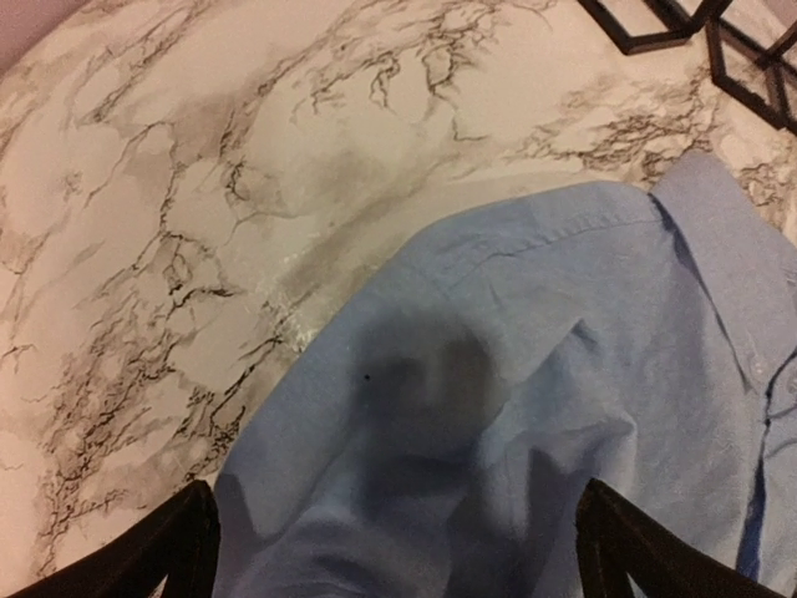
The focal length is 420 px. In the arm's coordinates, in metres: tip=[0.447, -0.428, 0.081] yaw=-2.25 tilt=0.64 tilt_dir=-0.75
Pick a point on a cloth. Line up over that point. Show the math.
Cloth: at (554, 339)
Where the gripper would land: (389, 475)
Gap right in the image ≈ 0.057 m
Gap up in the image ≈ 0.045 m
Image right, in the arm's axes = (cos(yaw), sin(yaw)) = (cos(-2.25), sin(-2.25)) = (-0.628, -0.778)
Image up, in the arm's axes = (-sin(yaw), cos(yaw)) = (0.778, -0.628)
Move = gap right · image right + gap up · image up = 0.057 · (-0.628, -0.778) + 0.045 · (0.778, -0.628) = (-0.001, -0.073) m
Target = tip + move = (0.447, -0.428) + (-0.001, -0.073) = (0.446, -0.501) m
Length of the move = √((-0.001)² + (-0.073)²) = 0.073 m
Lined up before the move (within 0.02 m)? 0.073 ≥ 0.02, so no
